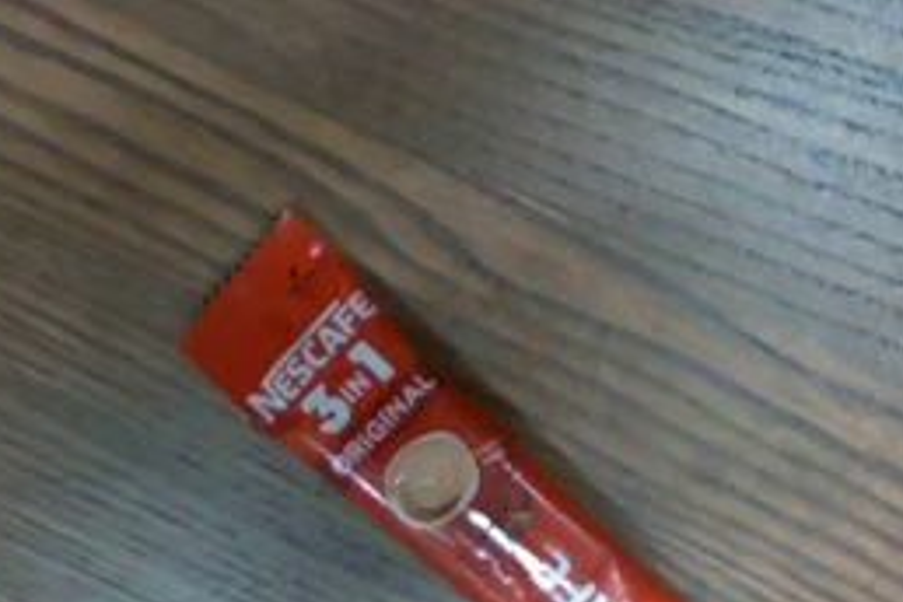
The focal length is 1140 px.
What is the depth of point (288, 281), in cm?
20.8
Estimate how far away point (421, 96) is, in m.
0.202
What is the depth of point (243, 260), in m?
0.212
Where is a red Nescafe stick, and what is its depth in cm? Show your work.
Location: (295, 337)
Edge pixels: (472, 598), (570, 498)
Size in pixels = sqrt((570 - 472)^2 + (598 - 498)^2) = 140 px
Real size ≈ 2.6 cm
Depth = focal length * real size / size in pixels = 1140 * 2.6 / 140 = 21.2 cm
